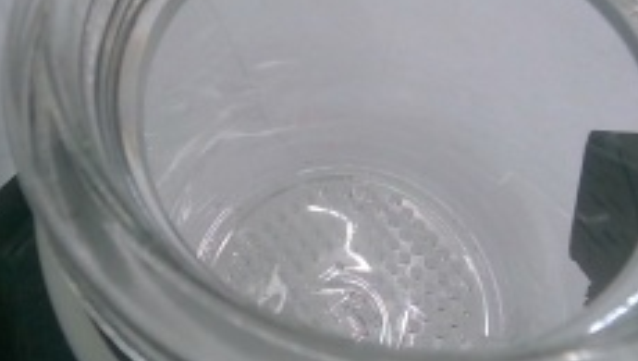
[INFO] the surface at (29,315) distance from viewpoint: 2.7 inches
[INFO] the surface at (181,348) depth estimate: 2.5 inches
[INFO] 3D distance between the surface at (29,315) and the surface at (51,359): 0.3 inches
